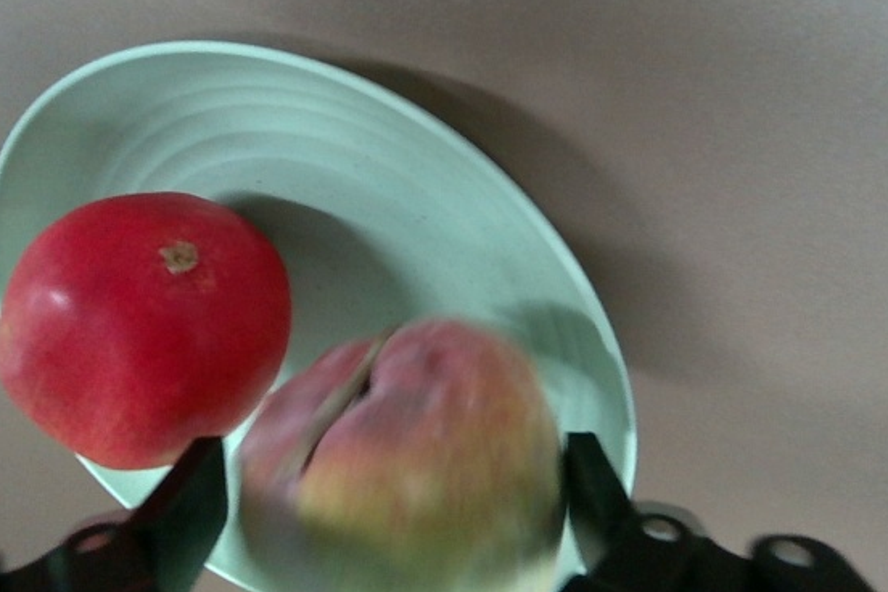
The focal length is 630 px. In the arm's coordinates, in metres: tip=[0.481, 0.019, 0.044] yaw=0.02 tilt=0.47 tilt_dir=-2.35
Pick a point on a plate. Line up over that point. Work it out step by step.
Plate: pixel (393, 221)
Spot straight below the gripper: (453, 350)
Gap right in the picture ≈ -0.016 m
Gap up in the picture ≈ 0.047 m
Picture right, in the arm's axes = (cos(yaw), sin(yaw)) = (cos(0.02), sin(0.02)) = (1.000, 0.020)
Picture up, in the arm's axes = (-sin(yaw), cos(yaw)) = (-0.020, 1.000)
Move = gap right * picture right + gap up * picture up = -0.016 * (1.000, 0.020) + 0.047 * (-0.020, 1.000) = (-0.017, 0.047) m
New position = tip + move = (0.481, 0.019) + (-0.017, 0.047) = (0.464, 0.066) m
Length of the move = sqrt((-0.017)^2 + 0.047^2) = 0.050 m
Already lined up (within 0.02 m)? 0.050 >= 0.02, so no
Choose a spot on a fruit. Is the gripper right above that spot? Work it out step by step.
Fruit: pixel (142, 330)
Spot straight below the gripper: (453, 350)
Gap right in the picture ≈ -0.057 m
Gap up in the picture ≈ 0.037 m
Picture right, in the arm's axes = (cos(yaw), sin(yaw)) = (cos(0.02), sin(0.02)) = (1.000, 0.020)
Picture up, in the arm's axes = (-sin(yaw), cos(yaw)) = (-0.020, 1.000)
Move = gap right * picture right + gap up * picture up = -0.057 * (1.000, 0.020) + 0.037 * (-0.020, 1.000) = (-0.058, 0.036) m
New position = tip + move = (0.481, 0.019) + (-0.058, 0.036) = (0.423, 0.055) m
Length of the move = sqrt((-0.058)^2 + 0.036^2) = 0.068 m
Lined up (within 0.02 m)? 0.068 >= 0.02, so no
